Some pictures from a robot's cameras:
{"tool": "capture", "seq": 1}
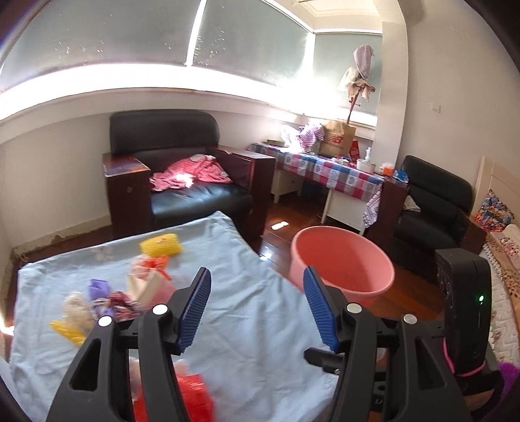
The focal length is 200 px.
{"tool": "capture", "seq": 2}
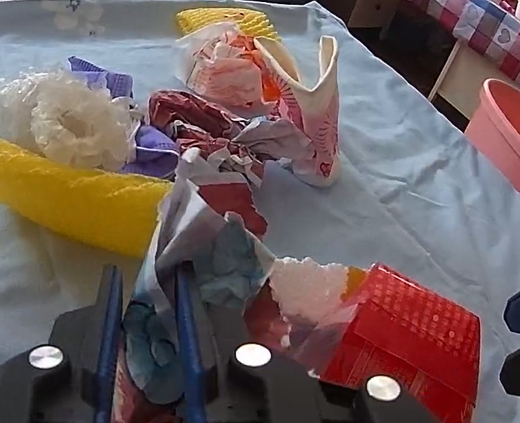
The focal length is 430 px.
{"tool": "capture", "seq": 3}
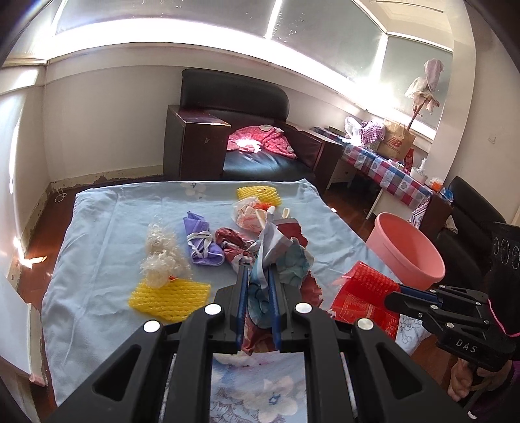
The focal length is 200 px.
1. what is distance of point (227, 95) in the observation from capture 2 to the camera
0.264 m
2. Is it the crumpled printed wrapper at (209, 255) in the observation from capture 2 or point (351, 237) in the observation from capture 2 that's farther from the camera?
point (351, 237) in the observation from capture 2
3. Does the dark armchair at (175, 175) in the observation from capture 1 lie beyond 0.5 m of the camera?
yes
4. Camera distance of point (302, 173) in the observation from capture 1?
1.640 m
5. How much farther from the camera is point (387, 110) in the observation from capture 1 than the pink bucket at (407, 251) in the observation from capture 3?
0.973 m
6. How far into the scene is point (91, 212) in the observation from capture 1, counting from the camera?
1.065 m
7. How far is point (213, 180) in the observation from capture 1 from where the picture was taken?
1.148 m
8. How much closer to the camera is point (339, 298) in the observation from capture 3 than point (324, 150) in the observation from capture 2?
0.069 m
